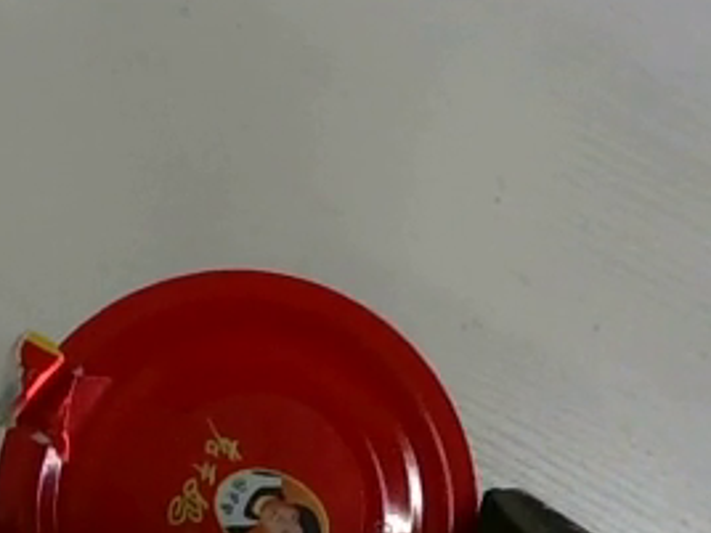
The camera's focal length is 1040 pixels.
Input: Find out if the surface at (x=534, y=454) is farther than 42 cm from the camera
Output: No.
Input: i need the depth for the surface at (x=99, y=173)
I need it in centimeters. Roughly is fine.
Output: 28 cm.
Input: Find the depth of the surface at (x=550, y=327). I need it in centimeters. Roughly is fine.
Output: 29 cm.
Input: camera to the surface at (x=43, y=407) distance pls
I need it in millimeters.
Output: 133 mm.
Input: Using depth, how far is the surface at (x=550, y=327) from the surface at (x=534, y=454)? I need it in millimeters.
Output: 36 mm.
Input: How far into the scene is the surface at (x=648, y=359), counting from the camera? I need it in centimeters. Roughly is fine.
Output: 30 cm.
